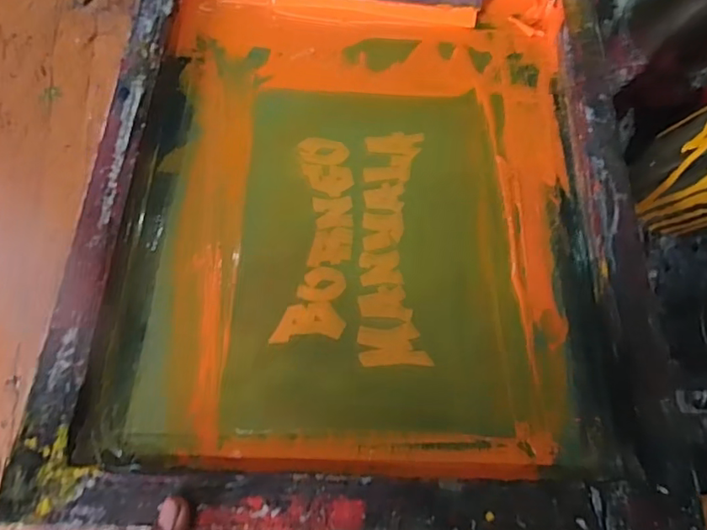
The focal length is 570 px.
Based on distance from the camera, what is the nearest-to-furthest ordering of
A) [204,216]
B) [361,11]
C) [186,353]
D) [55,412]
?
[55,412] < [186,353] < [204,216] < [361,11]

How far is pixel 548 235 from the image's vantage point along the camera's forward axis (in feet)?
1.443

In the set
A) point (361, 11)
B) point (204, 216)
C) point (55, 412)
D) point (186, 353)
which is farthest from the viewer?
point (361, 11)

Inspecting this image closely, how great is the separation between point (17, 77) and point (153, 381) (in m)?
0.347

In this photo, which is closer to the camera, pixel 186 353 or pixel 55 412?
pixel 55 412

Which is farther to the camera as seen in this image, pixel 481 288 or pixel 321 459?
pixel 481 288

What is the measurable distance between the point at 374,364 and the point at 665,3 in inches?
16.67

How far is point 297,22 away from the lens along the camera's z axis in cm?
52.3

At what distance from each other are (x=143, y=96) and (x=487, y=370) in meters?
0.336

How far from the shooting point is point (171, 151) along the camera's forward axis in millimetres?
458

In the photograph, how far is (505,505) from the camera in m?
0.332

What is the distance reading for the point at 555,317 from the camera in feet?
1.349

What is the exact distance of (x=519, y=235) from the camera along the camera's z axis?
43.9cm

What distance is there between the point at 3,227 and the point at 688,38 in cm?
65.1

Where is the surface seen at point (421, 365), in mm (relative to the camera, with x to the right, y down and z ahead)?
(48, 70, 394)

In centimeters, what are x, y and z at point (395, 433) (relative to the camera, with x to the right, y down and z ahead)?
(2.8, 11.2, 37.5)

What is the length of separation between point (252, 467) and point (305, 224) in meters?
0.178

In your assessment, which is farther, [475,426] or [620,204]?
[620,204]

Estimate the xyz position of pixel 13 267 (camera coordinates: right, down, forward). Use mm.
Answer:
(-309, 2, 523)

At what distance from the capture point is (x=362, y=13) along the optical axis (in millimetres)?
524

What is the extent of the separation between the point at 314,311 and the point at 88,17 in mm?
382

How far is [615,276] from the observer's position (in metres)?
0.393

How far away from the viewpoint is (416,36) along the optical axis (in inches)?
20.44
